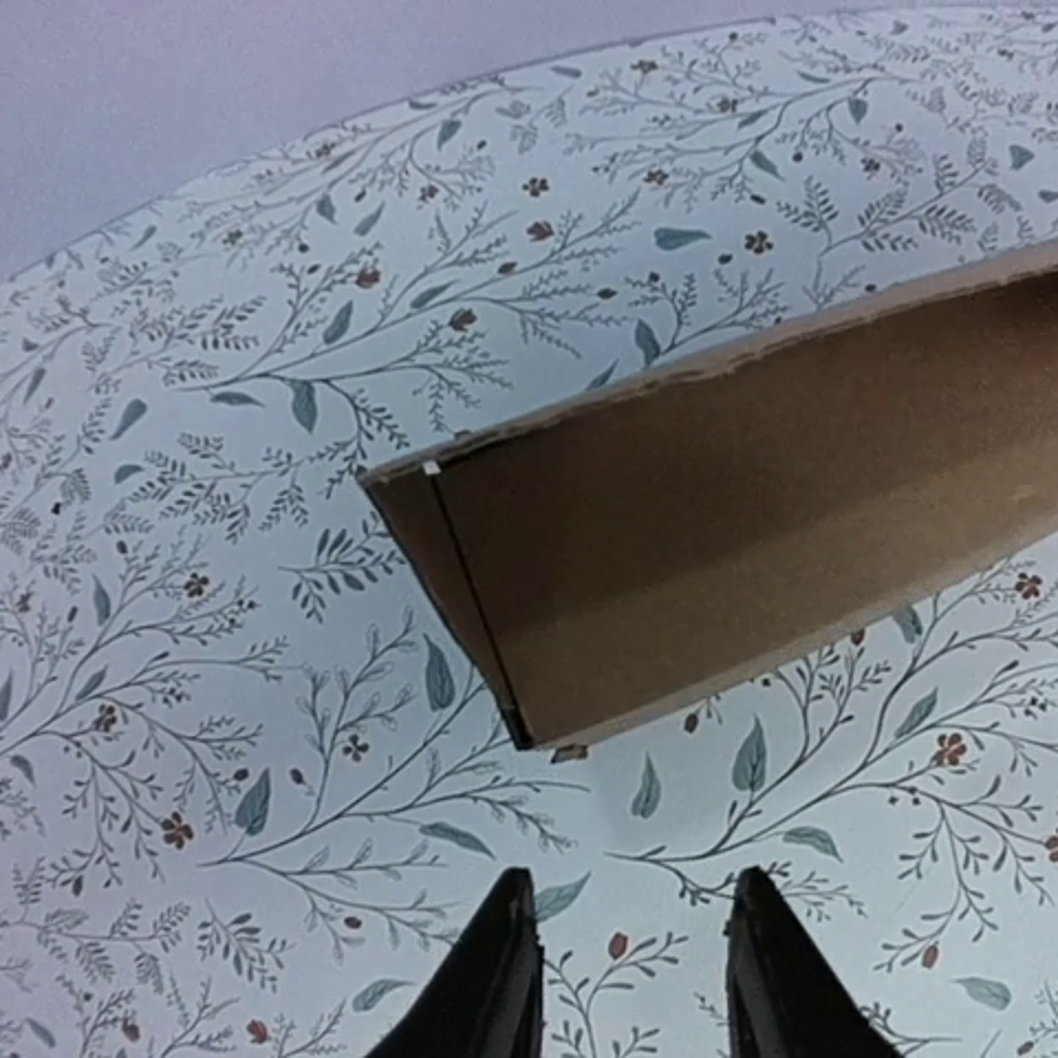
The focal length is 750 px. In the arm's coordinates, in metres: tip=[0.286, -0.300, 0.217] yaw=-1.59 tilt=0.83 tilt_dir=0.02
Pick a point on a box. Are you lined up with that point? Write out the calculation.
Box: at (935, 419)
Spot straight below the gripper: (656, 843)
Gap right in the picture ≈ 0.070 m
Gap up in the picture ≈ 0.100 m
Picture right, in the arm's axes = (cos(yaw), sin(yaw)) = (cos(-1.59), sin(-1.59)) = (-0.019, -1.000)
Picture up, in the arm's axes = (-sin(yaw), cos(yaw)) = (1.000, -0.019)
Move = gap right × picture right + gap up × picture up = 0.070 × (-0.019, -1.000) + 0.100 × (1.000, -0.019) = (0.099, -0.072) m
New position = tip + move = (0.286, -0.300) + (0.099, -0.072) = (0.385, -0.372) m
Length of the move = √(0.099² + (-0.072)²) = 0.122 m
Lined up (within 0.02 m)? 0.122 ≥ 0.02, so no
